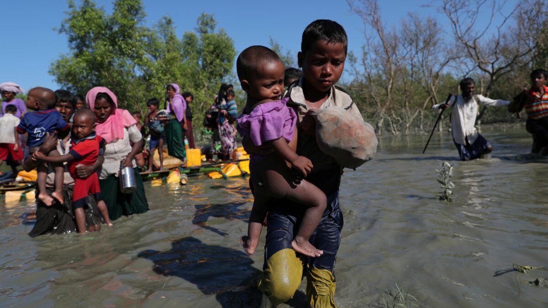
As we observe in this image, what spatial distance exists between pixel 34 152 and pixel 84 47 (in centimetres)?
1987

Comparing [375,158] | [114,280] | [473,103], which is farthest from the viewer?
[375,158]

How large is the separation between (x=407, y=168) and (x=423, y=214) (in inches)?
162

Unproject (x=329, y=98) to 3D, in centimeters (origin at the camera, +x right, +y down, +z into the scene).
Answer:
(33, -33, 233)

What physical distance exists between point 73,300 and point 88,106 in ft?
9.42

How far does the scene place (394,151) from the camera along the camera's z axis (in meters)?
12.5

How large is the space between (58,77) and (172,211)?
867 inches

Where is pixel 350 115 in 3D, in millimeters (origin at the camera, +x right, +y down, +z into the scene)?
(401, -204, 2035)

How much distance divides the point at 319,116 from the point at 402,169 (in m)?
6.53

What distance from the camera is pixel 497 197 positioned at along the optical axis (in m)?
4.90

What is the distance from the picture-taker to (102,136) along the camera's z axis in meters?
4.92

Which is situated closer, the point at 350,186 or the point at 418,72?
the point at 350,186

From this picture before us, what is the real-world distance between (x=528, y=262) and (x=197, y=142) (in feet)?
71.8

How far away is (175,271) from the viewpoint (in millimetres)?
3154

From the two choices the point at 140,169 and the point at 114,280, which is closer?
the point at 114,280

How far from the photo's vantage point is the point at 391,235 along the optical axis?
12.1 ft

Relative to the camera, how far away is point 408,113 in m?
23.1

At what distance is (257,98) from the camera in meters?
2.21

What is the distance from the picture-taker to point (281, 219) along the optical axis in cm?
221

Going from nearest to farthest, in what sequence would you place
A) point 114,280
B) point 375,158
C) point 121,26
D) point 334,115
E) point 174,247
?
point 334,115 → point 114,280 → point 174,247 → point 375,158 → point 121,26

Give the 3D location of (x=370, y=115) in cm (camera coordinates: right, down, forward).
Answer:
(631, -254, 2538)

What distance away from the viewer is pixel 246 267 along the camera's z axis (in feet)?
10.4

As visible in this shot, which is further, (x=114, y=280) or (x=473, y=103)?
(x=473, y=103)
